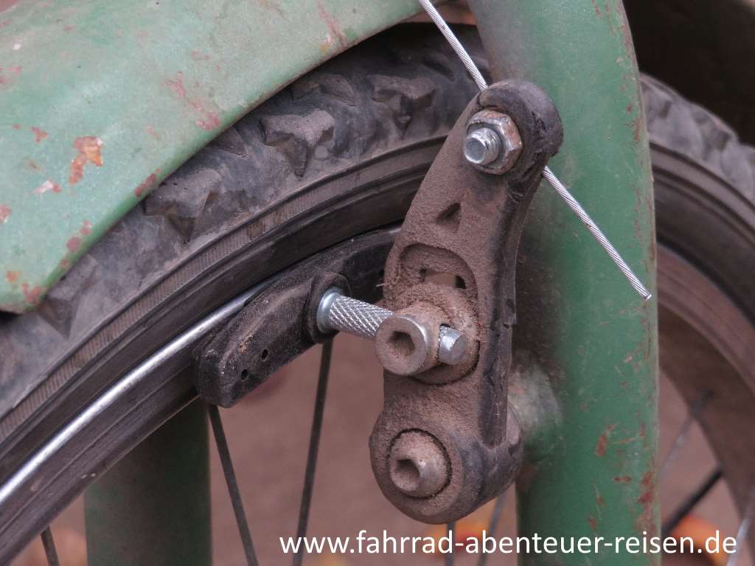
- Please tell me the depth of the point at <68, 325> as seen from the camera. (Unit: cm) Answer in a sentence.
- Along the camera's viewing axis, the point at <68, 325> is 26.1 centimeters out.
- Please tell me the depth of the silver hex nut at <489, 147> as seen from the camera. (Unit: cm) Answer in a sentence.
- Along the camera's viewing axis, the silver hex nut at <489, 147> is 26.9 centimeters out.
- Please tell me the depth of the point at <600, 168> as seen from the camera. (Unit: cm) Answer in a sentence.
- Along the camera's viewing axis, the point at <600, 168> is 30.0 centimeters out.
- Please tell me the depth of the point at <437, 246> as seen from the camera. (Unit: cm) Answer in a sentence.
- Along the camera's viewing axis, the point at <437, 246> is 28.5 centimeters out.
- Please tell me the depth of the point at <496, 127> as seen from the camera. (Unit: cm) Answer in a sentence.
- Along the camera's viewing axis, the point at <496, 127> is 26.9 centimeters out.
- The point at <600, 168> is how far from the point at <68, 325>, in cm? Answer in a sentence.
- Measured point to point, the point at <68, 325> and the point at <600, 168> are 10.7 centimeters apart.
